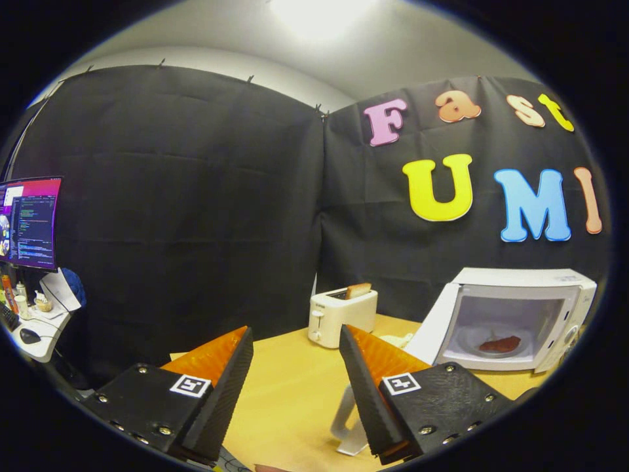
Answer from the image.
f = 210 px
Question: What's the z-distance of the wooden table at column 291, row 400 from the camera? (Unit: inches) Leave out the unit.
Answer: 11.5

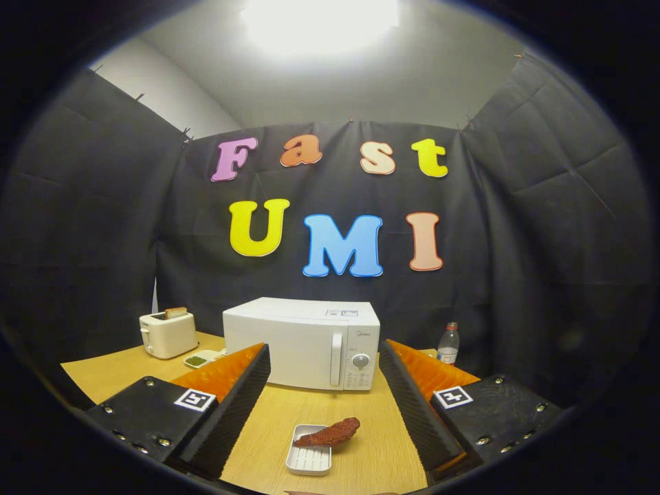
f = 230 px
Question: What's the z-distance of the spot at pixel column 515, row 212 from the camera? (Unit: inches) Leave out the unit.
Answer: 27.5

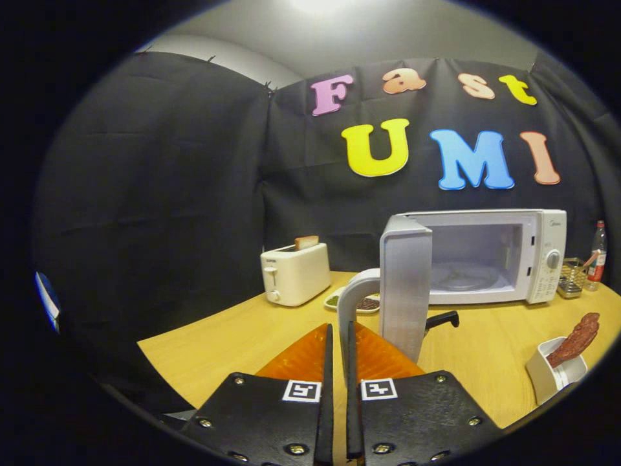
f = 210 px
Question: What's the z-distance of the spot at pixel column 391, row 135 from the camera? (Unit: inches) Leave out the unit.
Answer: 31.0

